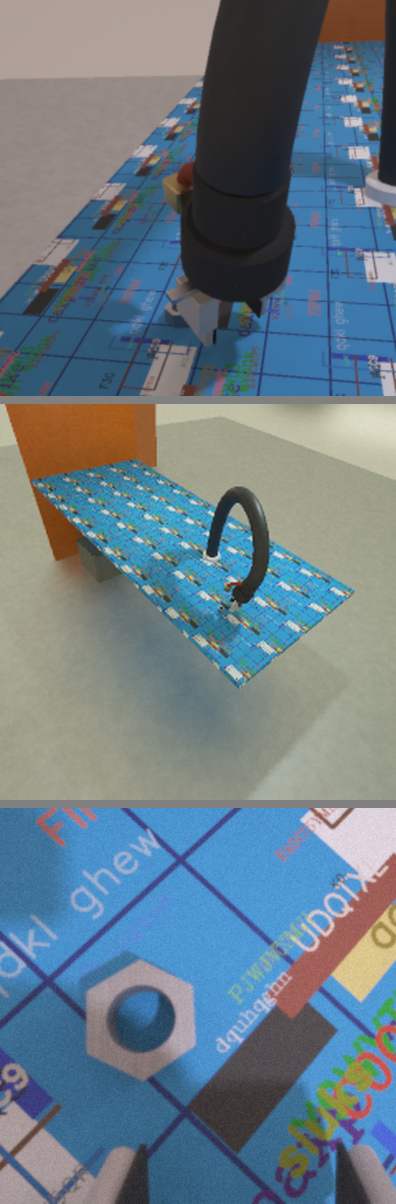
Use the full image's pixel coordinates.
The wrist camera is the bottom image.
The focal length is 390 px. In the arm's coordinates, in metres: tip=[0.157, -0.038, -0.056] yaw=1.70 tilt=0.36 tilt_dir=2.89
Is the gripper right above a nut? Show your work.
Nut: pixel (110, 1005)
Going straight down, the gripper lands at: (236, 1172)
Gap right in the picture ~ -0.033 m
Gap up in the picture ~ 0.044 m
Picture right, in the arm's axes = (cos(yaw), sin(yaw)) = (cos(1.70), sin(1.70)) = (-0.129, 0.992)
Picture up, in the arm's axes = (-sin(yaw), cos(yaw)) = (-0.992, -0.129)
Move = gap right * picture right + gap up * picture up = -0.033 * (-0.129, 0.992) + 0.044 * (-0.992, -0.129) = (-0.039, -0.038) m
New position = tip + move = (0.157, -0.038) + (-0.039, -0.038) = (0.118, -0.076) m
Length of the move = sqrt((-0.039)**2 + (-0.038)**2) = 0.054 m
Lined up (within 0.02 m)? 0.054 >= 0.02, so no
